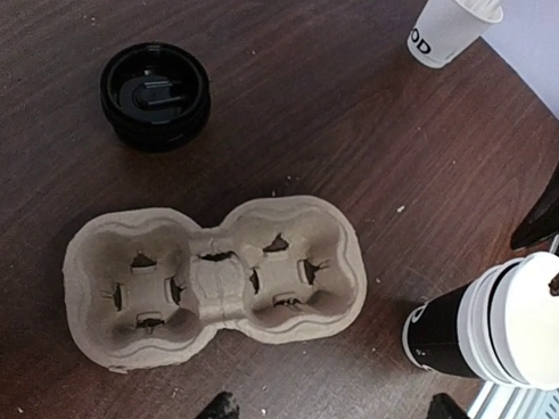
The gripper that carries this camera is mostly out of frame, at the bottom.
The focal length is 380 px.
[INFO] sideways and up-down end effector shift to the black lid: left: 15.2 cm and up: 6.8 cm
[INFO] the brown pulp cup carrier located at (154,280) left or right of hand: left
[INFO] the brown pulp cup carrier offset from the jaw tips along pointing direction: 16.0 cm
